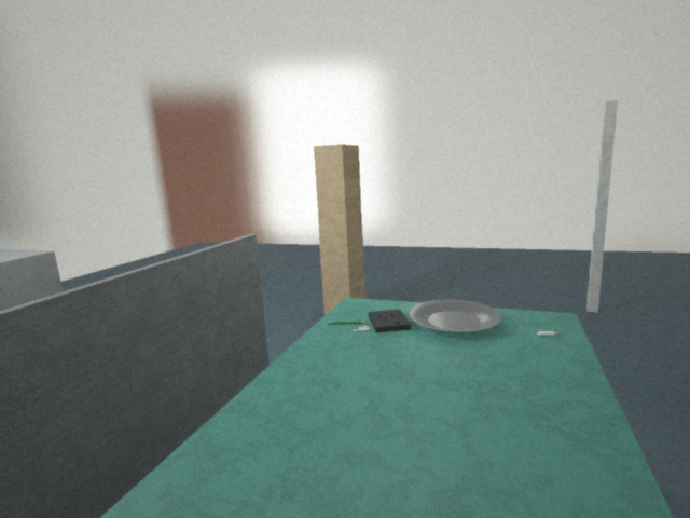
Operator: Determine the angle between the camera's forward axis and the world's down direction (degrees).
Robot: 77 deg
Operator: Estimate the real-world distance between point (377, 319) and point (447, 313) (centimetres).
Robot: 20 cm
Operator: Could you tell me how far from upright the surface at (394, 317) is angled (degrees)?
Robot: 90 deg
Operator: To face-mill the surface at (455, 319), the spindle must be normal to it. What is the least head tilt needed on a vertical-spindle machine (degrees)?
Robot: 0 deg
